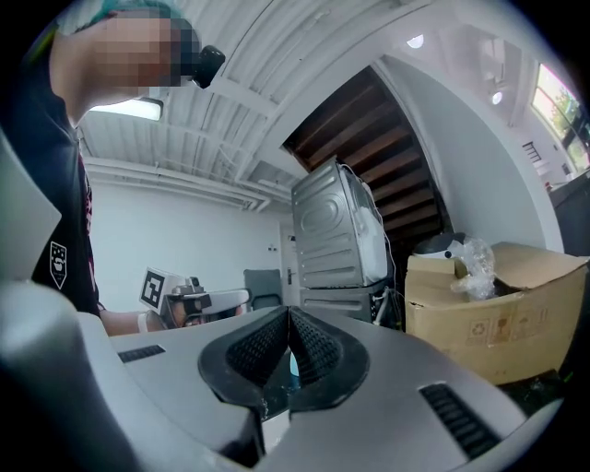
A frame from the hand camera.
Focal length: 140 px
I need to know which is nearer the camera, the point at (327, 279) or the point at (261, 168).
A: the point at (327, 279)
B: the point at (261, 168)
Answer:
A
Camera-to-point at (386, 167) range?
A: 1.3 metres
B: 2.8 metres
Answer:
A
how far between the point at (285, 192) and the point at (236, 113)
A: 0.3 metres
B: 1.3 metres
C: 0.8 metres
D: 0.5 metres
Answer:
B
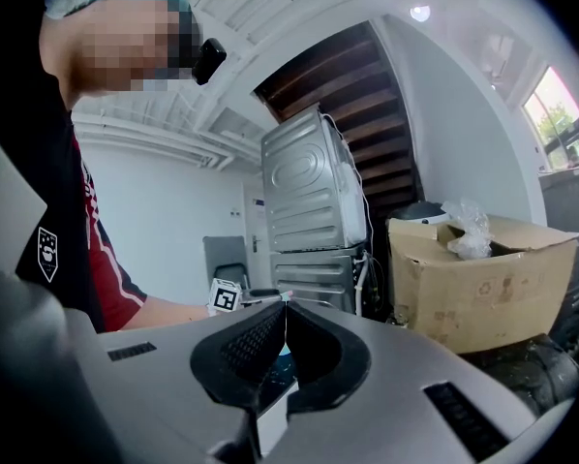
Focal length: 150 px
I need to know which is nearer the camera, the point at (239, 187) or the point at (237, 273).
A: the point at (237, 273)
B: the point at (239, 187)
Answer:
A
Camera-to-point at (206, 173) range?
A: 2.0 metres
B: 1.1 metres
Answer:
A
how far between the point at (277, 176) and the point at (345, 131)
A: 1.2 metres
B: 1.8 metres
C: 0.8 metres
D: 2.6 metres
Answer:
A
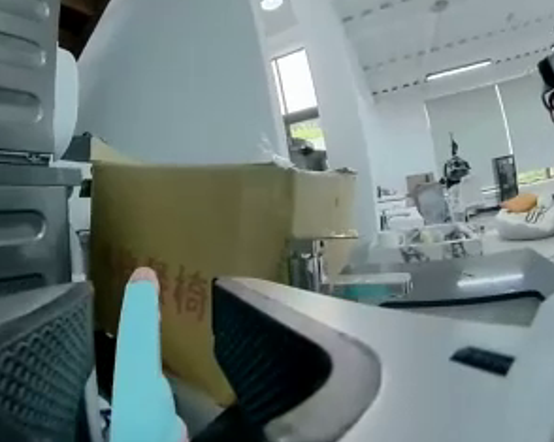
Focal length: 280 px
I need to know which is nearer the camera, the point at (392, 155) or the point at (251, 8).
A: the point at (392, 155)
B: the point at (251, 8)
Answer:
B
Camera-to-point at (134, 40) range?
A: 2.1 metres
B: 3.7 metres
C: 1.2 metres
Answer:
C
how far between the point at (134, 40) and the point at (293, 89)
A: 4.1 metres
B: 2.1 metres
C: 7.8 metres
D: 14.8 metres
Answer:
A
